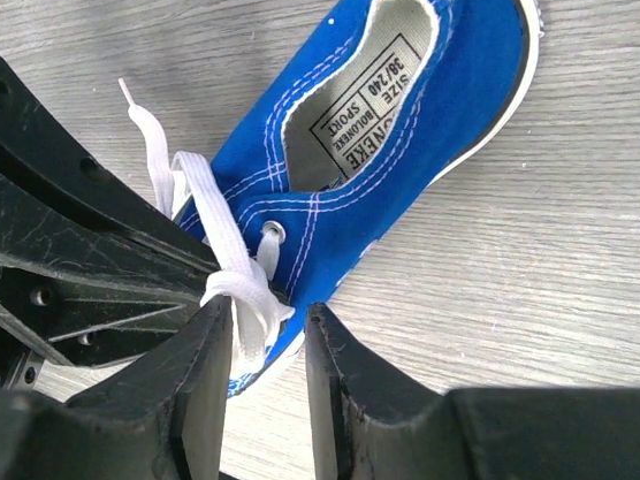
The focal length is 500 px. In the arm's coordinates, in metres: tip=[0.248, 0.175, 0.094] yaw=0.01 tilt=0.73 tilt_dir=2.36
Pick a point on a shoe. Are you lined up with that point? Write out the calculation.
Shoe: at (432, 100)
Spot straight below the gripper: (314, 272)
Offset right in the picture ≈ 0.039 m
Offset up in the picture ≈ 0.062 m
Picture right, in the arm's axes = (cos(yaw), sin(yaw)) = (cos(0.01), sin(0.01)) = (1.000, 0.010)
Picture up, in the arm's axes = (-sin(yaw), cos(yaw)) = (-0.010, 1.000)
Move = offset right × picture right + offset up × picture up = 0.039 × (1.000, 0.010) + 0.062 × (-0.010, 1.000) = (0.038, 0.062) m
Target = tip + move = (0.248, 0.175) + (0.038, 0.062) = (0.286, 0.237) m
Length of the move = √(0.038² + 0.062²) = 0.073 m
Lined up (within 0.02 m)? 0.073 ≥ 0.02, so no
